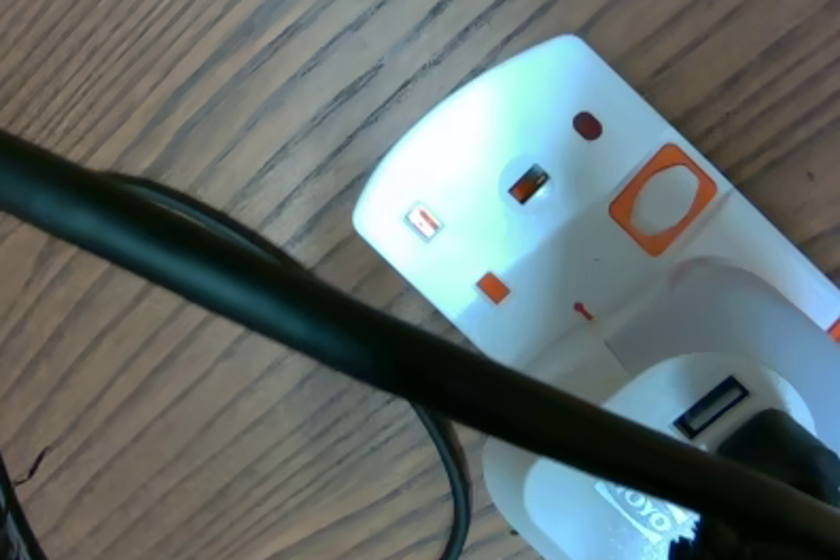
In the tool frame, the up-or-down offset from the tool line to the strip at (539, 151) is 3.4 cm up.
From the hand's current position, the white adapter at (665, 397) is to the right.
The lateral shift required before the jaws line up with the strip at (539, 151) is 3.8 cm right.
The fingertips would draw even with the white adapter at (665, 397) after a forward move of 3.1 cm.
